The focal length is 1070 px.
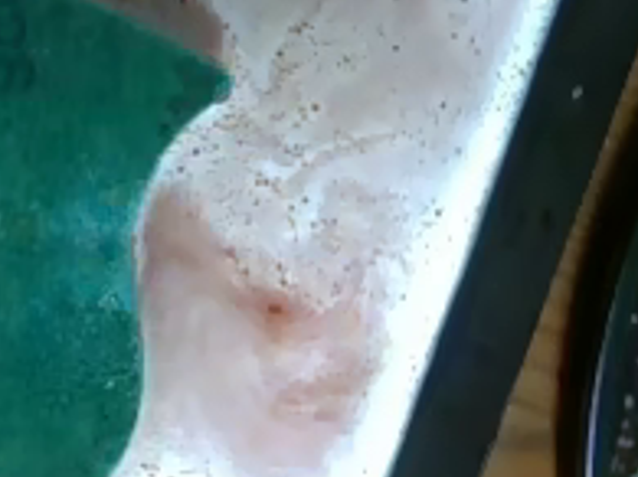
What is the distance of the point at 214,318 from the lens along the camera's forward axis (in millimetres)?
266

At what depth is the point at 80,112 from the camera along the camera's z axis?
0.23 metres

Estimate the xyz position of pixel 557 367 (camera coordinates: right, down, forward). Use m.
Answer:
(0.066, 0.036, 0.311)

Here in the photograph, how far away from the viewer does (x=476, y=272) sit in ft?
0.95

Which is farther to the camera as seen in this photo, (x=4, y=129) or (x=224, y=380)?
(x=224, y=380)

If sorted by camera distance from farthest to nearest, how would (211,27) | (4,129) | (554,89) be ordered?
(554,89) → (211,27) → (4,129)

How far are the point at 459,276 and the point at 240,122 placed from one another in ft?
0.24

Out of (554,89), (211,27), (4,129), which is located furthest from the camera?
(554,89)

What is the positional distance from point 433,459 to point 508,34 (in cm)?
11.5

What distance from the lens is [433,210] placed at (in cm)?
28.4

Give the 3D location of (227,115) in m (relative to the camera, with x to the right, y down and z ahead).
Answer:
(-0.023, -0.030, 0.259)

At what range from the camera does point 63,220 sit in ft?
0.75

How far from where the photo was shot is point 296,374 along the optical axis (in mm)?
276

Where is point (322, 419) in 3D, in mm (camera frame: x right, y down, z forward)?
(0, 47, 281)

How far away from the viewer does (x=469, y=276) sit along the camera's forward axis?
291mm

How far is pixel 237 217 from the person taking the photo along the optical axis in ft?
0.86

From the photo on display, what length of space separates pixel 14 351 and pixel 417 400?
4.40 inches

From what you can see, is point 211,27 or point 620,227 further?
point 620,227

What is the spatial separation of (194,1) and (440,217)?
0.283 ft

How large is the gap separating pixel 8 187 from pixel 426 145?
11.1cm

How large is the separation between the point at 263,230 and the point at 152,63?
57 millimetres

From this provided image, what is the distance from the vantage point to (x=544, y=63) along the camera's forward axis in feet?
0.95
